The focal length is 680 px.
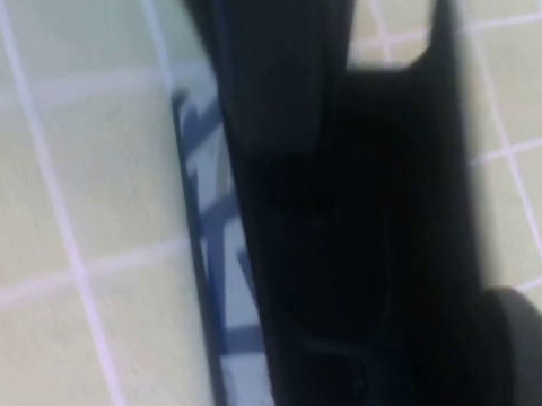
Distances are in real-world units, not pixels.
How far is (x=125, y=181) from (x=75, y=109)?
0.02 metres

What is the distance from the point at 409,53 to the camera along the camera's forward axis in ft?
0.77

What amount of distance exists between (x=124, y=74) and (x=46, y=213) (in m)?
0.04

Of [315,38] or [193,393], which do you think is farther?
[193,393]

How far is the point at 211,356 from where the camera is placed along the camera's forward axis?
19.0 centimetres

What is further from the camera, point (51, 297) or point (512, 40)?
point (512, 40)

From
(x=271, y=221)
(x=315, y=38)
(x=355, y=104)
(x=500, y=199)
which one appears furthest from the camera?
(x=500, y=199)

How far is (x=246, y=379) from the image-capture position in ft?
0.59

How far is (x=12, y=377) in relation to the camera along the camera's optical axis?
170 mm

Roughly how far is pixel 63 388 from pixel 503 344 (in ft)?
0.39

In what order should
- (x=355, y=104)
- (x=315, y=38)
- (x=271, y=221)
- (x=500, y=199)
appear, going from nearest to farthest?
(x=315, y=38) → (x=271, y=221) → (x=355, y=104) → (x=500, y=199)

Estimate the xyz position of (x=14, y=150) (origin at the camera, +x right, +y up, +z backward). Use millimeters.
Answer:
(-66, 13, -178)

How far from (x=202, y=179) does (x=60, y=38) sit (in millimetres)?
54

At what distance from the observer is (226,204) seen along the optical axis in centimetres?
18.3

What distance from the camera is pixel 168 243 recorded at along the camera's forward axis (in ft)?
0.62

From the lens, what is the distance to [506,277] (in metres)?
0.23

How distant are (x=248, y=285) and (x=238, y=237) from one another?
1.4 centimetres

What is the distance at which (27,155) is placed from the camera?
0.589 ft

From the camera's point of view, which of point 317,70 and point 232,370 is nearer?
point 317,70

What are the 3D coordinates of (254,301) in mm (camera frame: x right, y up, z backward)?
(-4, -26, -175)

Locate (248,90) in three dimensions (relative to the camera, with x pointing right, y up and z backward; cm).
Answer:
(-0.5, 2.6, -16.0)

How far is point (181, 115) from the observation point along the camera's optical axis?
19.8cm

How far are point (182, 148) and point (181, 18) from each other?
0.04m
